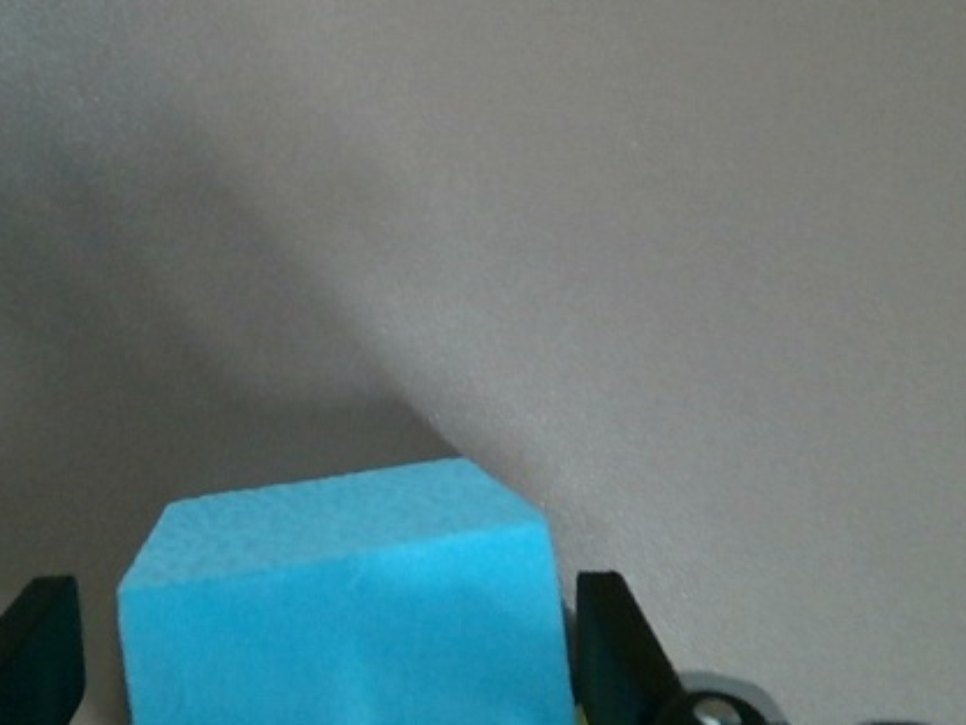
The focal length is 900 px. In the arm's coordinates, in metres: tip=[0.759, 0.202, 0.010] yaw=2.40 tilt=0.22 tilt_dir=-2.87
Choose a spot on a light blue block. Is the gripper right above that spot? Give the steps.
Light blue block: at (346, 642)
Spot straight below the gripper: (331, 591)
Gap right in the image ≈ -0.001 m
Gap up in the image ≈ 0.007 m, after correcting for the viewing angle (in raw pixels, the point is below the landing spot)
Image right, in the arm's axes = (cos(yaw), sin(yaw)) = (cos(2.40), sin(2.40)) = (-0.737, 0.675)
Image up, in the arm's axes = (-sin(yaw), cos(yaw)) = (-0.675, -0.737)
Move = gap right × image right + gap up × image up = -0.001 × (-0.737, 0.675) + 0.007 × (-0.675, -0.737) = (-0.004, -0.006) m
Goal = tip + move = (0.759, 0.202) + (-0.004, -0.006) = (0.755, 0.196) m
Length of the move = √((-0.004)² + (-0.006)²) = 0.007 m
Lined up (within 0.02 m)? 0.007 < 0.02, so yes
